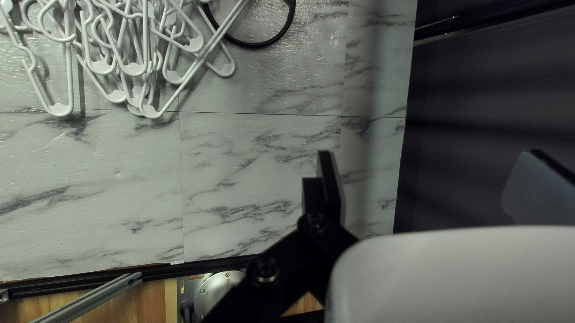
Looking at pixel (13, 122) and pixel (408, 228), what sits nearer the lens is pixel (13, 122).
Looking at pixel (550, 205) and pixel (260, 45), what sits nearer the lens is pixel (550, 205).
Relative to the camera, pixel (13, 230) sits at a depth of forty-nine centimetres.
From the look of it, pixel (299, 128) is sixty-two centimetres from the camera.
